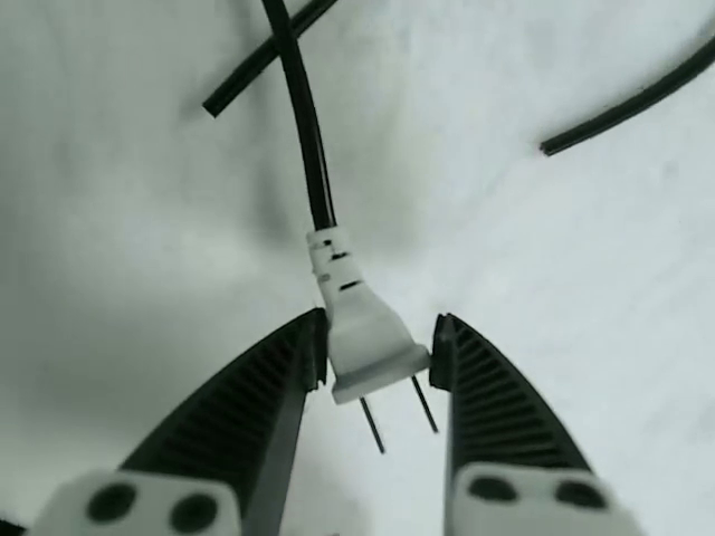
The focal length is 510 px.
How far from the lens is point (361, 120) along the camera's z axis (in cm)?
13.1

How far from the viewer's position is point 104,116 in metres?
0.13

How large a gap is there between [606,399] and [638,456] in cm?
2.7

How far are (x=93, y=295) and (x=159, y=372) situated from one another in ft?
0.10

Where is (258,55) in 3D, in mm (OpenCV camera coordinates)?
(-23, -50, 125)

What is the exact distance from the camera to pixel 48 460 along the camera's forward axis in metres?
0.18

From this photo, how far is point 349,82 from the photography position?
12.8cm

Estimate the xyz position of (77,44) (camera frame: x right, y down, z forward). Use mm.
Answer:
(-68, -54, 127)

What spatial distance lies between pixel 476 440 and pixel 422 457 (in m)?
0.09

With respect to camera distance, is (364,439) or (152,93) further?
(364,439)

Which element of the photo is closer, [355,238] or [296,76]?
[296,76]

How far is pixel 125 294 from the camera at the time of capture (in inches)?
6.02

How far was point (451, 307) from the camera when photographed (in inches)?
5.86

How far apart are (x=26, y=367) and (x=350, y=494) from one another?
115 mm

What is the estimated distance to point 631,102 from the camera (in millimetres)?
126

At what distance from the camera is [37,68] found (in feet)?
0.42

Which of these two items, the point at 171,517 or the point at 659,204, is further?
the point at 659,204
